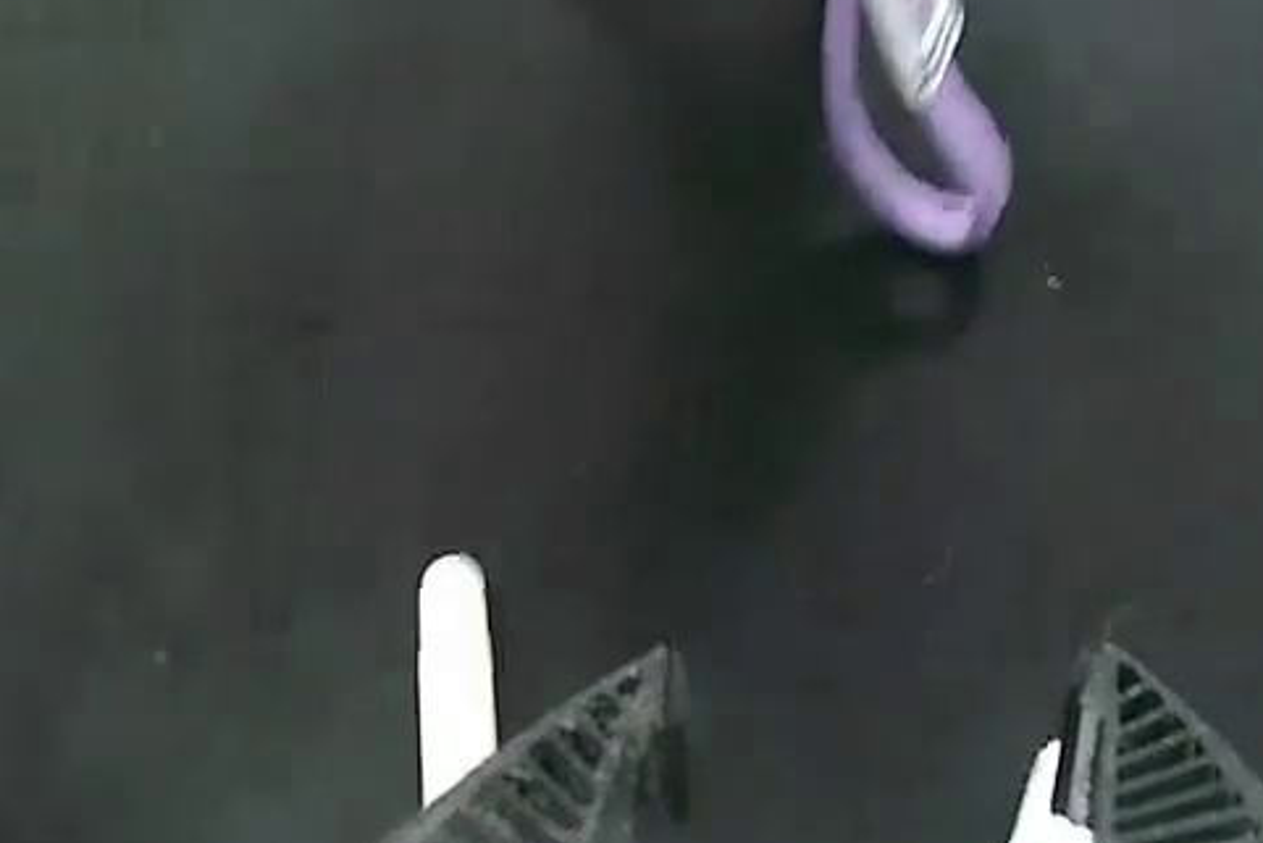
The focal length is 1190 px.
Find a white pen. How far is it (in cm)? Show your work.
Pixel: (452, 660)
Endpoints: (415, 681), (494, 678)
Size in the image = sqrt((494 - 415)^2 + (681 - 678)^2) = 79 px
Physical size ≈ 1.4 cm
Depth = focal length * physical size / size in the image = 1190 * 1.4 / 79 = 21.1 cm
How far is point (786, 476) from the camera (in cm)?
24.7
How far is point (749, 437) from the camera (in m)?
0.250
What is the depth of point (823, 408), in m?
0.256
